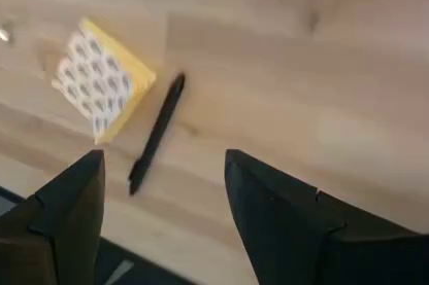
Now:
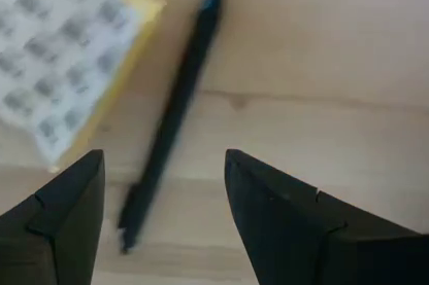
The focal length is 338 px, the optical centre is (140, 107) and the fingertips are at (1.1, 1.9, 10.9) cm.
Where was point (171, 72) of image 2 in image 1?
[158, 110]
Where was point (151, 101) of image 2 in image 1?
[147, 122]
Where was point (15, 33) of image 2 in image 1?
[89, 76]
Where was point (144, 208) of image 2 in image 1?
[143, 173]
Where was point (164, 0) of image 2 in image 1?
[155, 76]
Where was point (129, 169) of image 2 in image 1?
[135, 151]
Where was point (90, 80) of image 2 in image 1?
[115, 107]
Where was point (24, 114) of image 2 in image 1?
[89, 113]
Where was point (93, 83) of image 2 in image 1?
[118, 108]
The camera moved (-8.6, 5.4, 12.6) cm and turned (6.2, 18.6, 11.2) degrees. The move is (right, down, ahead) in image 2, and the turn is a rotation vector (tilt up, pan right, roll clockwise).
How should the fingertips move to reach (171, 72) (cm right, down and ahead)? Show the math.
In image 1: (158, 110)
Lens distortion: small
Corrected for the turn = (158, 110) rotated by (-6.2, -18.6, -11.2) degrees = (50, 155)
Parallax in x = 50 − 171 = -121 px
Pixels from centre = 50 − 140 = -90 px
Depth = (focal length × move right − pixels from centre × move ahead) ÷ parallax = (338 × (-8.6) − (-90) × 12.6) ÷ (-121) = (-2906.8 − (-1134)) ÷ (-121) = -1772.8 ÷ (-121) = 14.7 cm
Right of the camera = (x − centre x) × depth ÷ focal length = (171 − 140) × 14.7 ÷ 338 = 1.3 cm
Down from the camera = (y − centre y) × depth ÷ focal length = (72 − 107) × 14.7 ÷ 338 = -1.5 cm
From the fingertips = (right, down, depth) − fingertips = (1.3, -1.5, 14.7) − (1.1, 1.9, 10.9) = (0.2, -3.4, 3.8) cm
If I closed now, would that point be between the fingertips? no
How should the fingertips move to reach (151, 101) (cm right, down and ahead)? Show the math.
In image 1: (147, 122)
Lens distortion: small
Corrected for the turn = (147, 122) rotated by (-6.2, -18.6, -11.2) degrees = (41, 170)
Parallax in x = 41 − 151 = -110 px
Pixels from centre = 41 − 140 = -99 px
Depth = (focal length × move right − pixels from centre × move ahead) ÷ parallax = (338 × (-8.6) − (-99) × 12.6) ÷ (-110) = (-2906.8 − (-1247.4)) ÷ (-110) = -1659.4 ÷ (-110) = 15.1 cm
Right of the camera = (x − centre x) × depth ÷ focal length = (151 − 140) × 15.1 ÷ 338 = 0.5 cm
Down from the camera = (y − centre y) × depth ÷ focal length = (101 − 107) × 15.1 ÷ 338 = -0.3 cm
From the fingertips = (right, down, depth) − fingertips = (0.5, -0.3, 15.1) − (1.1, 1.9, 10.9) = (-0.6, -2.2, 4.2) cm
If I closed now, would that point be between the fingertips? no
